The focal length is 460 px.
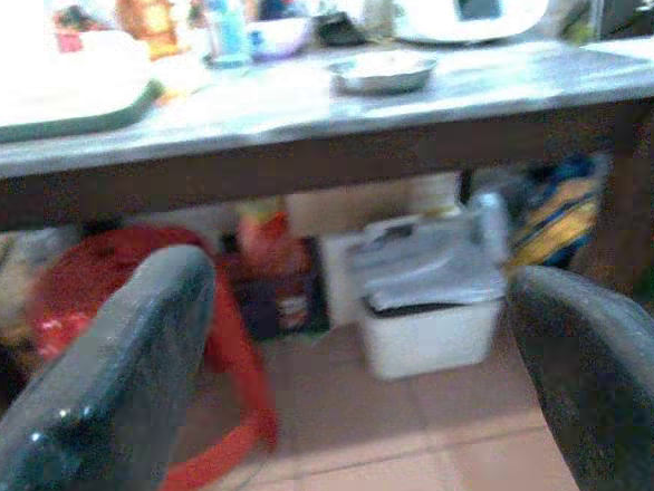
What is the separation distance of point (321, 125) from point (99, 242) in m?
0.57

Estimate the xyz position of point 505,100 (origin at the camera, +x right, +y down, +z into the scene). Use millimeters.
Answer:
(203, -165, 511)

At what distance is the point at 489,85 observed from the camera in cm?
57.9

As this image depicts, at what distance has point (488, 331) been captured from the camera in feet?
3.40

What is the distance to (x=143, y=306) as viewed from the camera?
0.234 feet

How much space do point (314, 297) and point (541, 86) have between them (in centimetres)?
80.7

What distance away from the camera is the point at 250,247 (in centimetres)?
114.0

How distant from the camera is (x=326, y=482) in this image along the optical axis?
0.89 m

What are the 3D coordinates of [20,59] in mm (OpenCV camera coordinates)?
(-404, -245, 599)

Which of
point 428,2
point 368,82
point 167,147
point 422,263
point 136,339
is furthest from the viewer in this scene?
point 422,263

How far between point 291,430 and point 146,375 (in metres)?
1.01

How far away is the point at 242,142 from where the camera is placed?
49.0 centimetres

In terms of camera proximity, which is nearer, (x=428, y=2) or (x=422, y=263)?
(x=428, y=2)

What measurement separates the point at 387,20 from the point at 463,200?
509 mm

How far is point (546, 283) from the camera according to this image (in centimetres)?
8.9

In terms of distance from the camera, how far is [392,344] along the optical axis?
1020 millimetres

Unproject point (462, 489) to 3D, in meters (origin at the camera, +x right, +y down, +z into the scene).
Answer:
(0.259, 0.466, 0.852)

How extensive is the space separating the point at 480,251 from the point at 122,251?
0.78 m

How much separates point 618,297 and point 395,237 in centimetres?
102.3

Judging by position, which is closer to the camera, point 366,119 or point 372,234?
point 366,119

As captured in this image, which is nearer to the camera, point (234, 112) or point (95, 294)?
point (234, 112)

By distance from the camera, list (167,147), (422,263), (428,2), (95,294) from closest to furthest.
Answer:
1. (167,147)
2. (95,294)
3. (428,2)
4. (422,263)

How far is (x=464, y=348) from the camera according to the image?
106.4cm
